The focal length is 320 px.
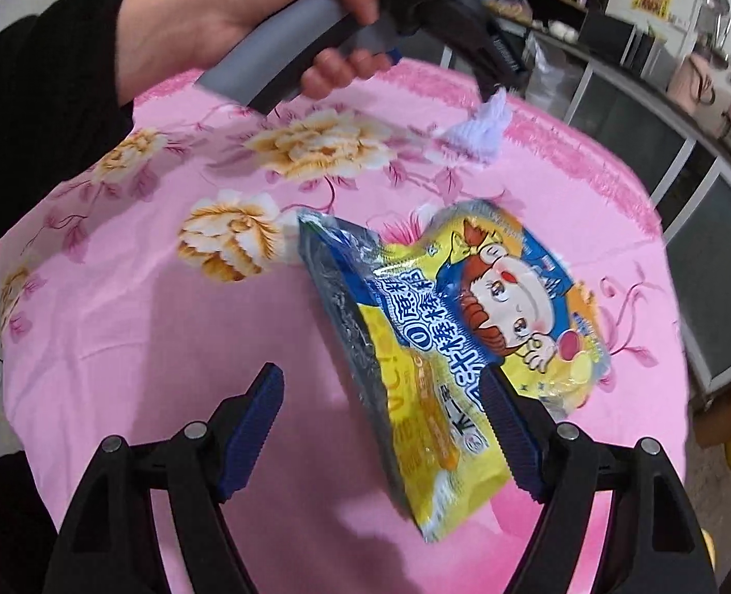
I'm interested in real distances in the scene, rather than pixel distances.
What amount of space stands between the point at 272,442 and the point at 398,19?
0.762 ft

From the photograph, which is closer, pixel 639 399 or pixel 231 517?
pixel 231 517

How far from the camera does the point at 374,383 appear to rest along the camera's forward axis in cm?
11.9

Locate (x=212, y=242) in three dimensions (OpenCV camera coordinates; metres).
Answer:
(-0.098, -0.034, 0.185)

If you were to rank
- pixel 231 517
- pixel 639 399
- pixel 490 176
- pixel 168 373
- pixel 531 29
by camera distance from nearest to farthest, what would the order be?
1. pixel 231 517
2. pixel 168 373
3. pixel 639 399
4. pixel 490 176
5. pixel 531 29

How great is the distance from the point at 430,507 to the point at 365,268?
4.69 inches

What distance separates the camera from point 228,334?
0.505 feet

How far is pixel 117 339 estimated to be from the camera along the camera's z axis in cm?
13.8

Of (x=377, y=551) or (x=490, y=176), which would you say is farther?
(x=490, y=176)

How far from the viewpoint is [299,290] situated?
0.177 metres

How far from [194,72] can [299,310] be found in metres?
0.501

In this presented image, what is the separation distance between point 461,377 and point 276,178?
0.199 m

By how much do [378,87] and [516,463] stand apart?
47.5 cm

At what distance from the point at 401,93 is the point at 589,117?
121.3cm

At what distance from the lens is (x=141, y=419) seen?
118mm

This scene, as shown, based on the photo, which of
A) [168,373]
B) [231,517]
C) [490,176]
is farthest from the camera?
[490,176]

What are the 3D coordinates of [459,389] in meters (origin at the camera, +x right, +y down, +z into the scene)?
(0.048, 0.048, 0.153)

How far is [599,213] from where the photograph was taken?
0.288m

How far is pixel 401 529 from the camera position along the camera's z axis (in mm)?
112

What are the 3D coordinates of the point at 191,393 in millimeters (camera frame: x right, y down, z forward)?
(-85, 47, 133)

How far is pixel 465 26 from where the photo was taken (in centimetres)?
12.5

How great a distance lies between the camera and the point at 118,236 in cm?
18.2
